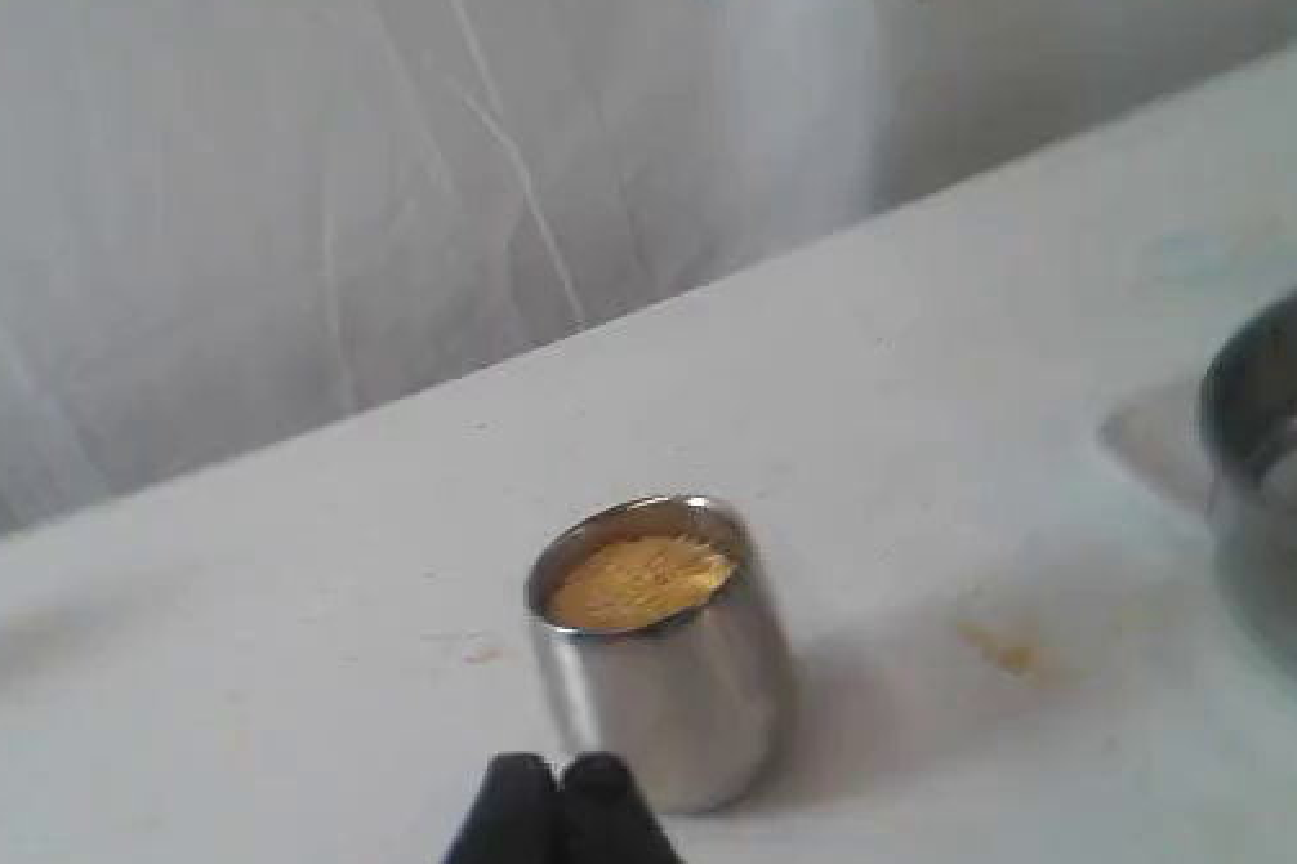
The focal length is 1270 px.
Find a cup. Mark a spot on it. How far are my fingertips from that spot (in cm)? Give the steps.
Where the fingertips would meet: at (558, 846), depth ≈ 12.0 cm
Cup: at (661, 653), depth ≈ 33.0 cm
Forward = object depth - fingertip depth = 33.0 - 12.0 = 21.0 cm
Right of the fingertips ≈ 3.0 cm
Down from the fingertips ≈ 0.6 cm
Straight-line distance = sqrt(forward^2 + right^2 + down^2) = sqrt(21.0^2 + 3.0^2 + 0.6^2) = 21.2 cm
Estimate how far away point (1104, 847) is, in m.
0.32
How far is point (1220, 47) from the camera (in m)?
0.75
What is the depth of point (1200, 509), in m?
0.41
